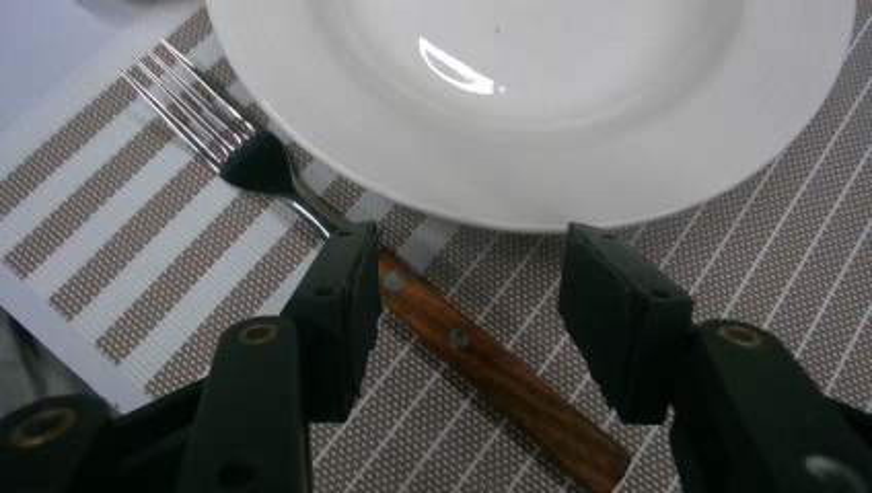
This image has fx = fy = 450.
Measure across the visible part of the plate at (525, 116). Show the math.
Physical span ≈ 15.9 cm
Edges: (270, 116), (813, 116)
Span in pixels = 813 − 270 = 543 px
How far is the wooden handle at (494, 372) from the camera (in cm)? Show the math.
Physical span ≈ 1.5 cm
Edges: (479, 391), (510, 354)
Span in pixels = √((510 − 479)² + (391 − 354)²) = 48 px
Depth = focal length × physical span ÷ span in pixels = 450 × 1.5 ÷ 48 = 14.1 cm
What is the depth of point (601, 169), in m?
0.13
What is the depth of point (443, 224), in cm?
15.7
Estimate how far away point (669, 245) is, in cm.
15.8
